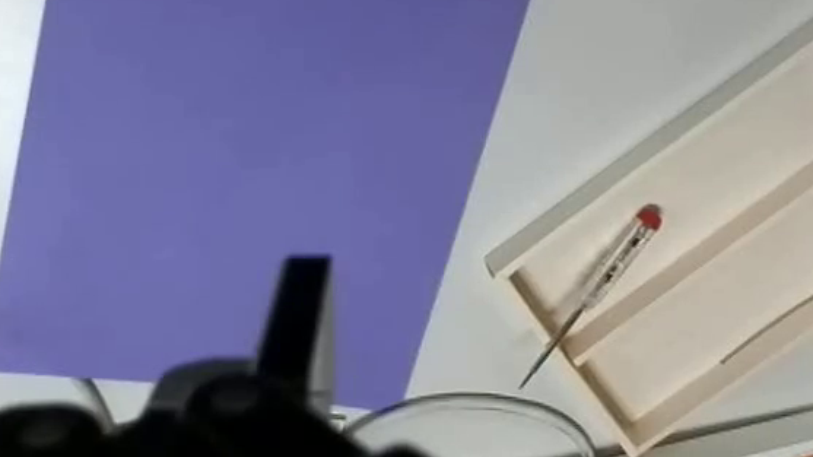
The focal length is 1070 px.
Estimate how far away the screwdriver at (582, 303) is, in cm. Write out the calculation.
Real span ≈ 15.0 cm
Opposite edges: (519, 386), (657, 207)
Apparent span = sqrt((657 - 519)^2 + (386 - 207)^2) = 226 px
Distance = focal length * real span / apparent span = 1070 * 15.0 / 226 = 71.0 cm
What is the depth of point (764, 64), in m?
0.665
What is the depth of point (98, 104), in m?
0.590
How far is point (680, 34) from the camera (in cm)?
65.3
